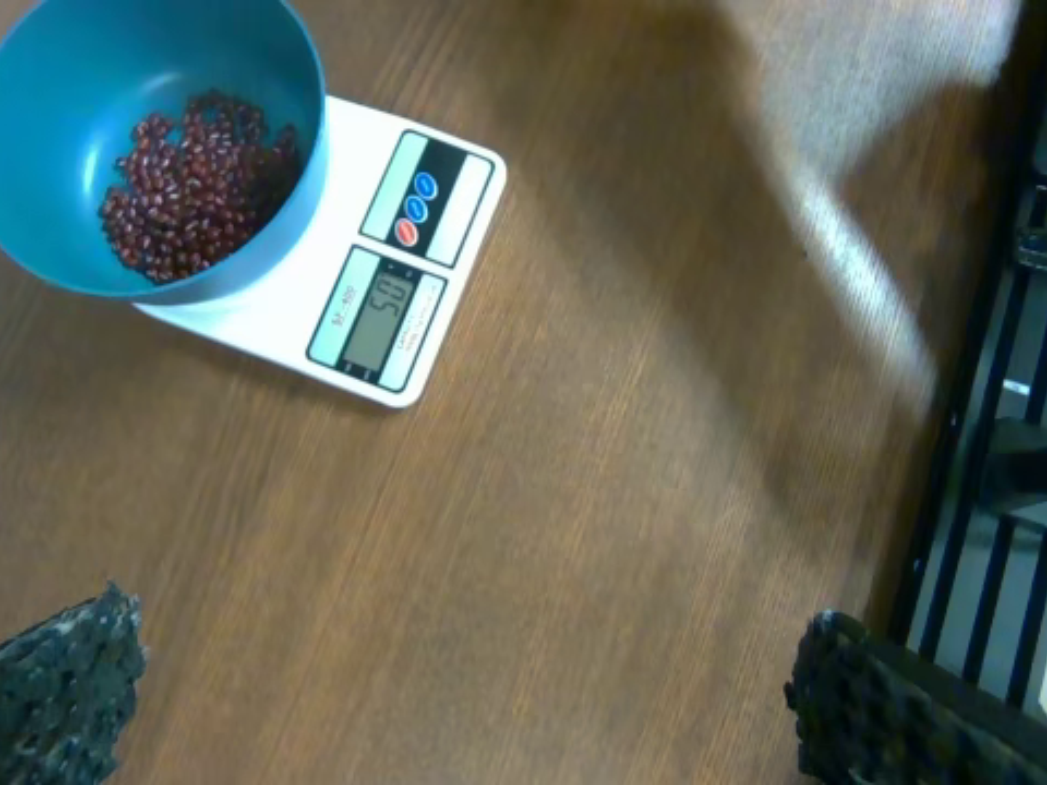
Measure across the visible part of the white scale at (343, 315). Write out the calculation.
True size ≈ 15.3 cm
Edges: (277, 363), (375, 111)
Apparent size = √((375 − 277)² + (363 − 111)²) = 270 px
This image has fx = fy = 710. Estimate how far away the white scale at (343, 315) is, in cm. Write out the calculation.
Distance = focal length × true size / apparent size = 710 × 15.3 / 270 = 40.2 cm
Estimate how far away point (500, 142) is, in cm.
41.4
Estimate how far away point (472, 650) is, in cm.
35.4
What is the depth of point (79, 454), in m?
0.391
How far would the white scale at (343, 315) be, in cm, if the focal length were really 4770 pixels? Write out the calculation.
Distance = focal length × true size / apparent size = 4770 × 15.3 / 270 = 270.3 cm
